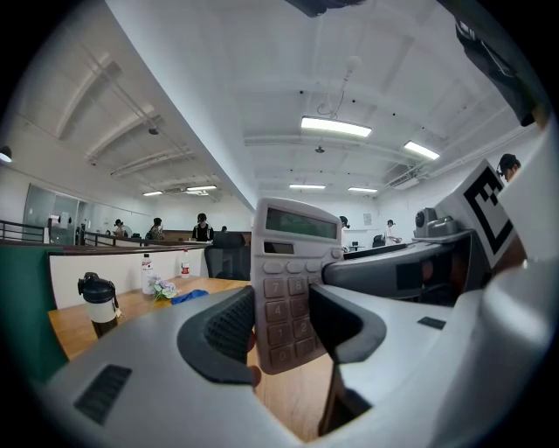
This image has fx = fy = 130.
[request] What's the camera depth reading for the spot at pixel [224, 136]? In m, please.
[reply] ~1.79 m
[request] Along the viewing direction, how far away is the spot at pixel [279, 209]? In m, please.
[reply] ~0.10 m
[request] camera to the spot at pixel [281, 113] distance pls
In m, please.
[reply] ~2.21 m
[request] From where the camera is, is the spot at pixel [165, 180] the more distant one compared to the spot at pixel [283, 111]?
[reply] Yes
